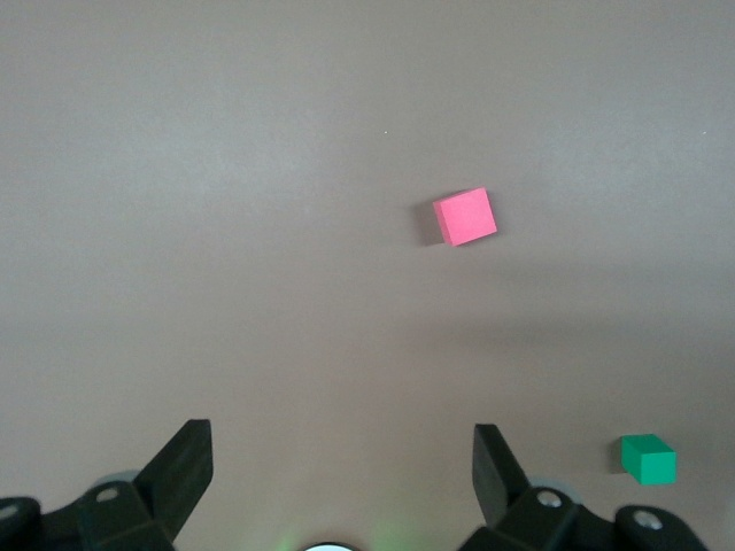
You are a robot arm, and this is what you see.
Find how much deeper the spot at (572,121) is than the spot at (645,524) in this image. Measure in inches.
around 19.8 inches
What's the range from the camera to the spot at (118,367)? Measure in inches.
around 25.8 inches
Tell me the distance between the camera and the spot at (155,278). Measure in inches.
around 25.0 inches
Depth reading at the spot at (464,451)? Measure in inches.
around 26.7 inches
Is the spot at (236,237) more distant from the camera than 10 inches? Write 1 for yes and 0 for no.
1
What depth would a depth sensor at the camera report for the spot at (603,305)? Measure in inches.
around 25.2 inches
